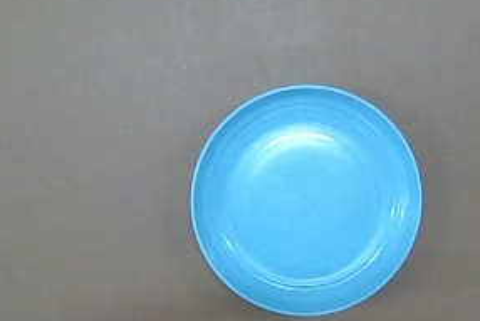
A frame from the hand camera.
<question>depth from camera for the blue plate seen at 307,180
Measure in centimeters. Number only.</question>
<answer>57.1</answer>
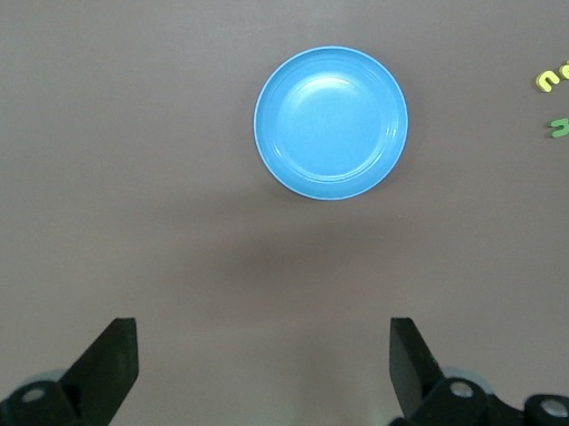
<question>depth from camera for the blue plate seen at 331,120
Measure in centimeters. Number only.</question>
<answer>56.9</answer>
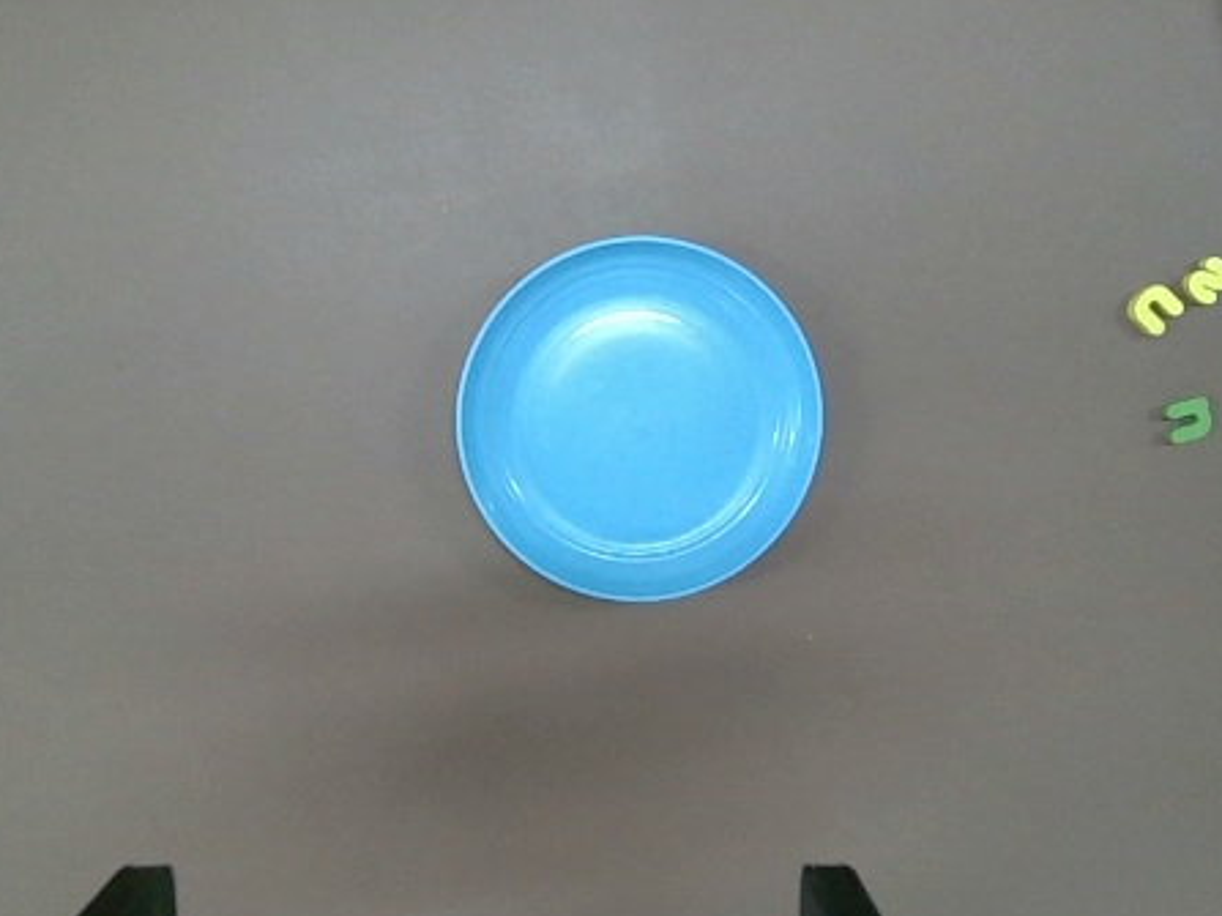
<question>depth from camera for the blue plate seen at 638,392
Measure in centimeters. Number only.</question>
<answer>58.7</answer>
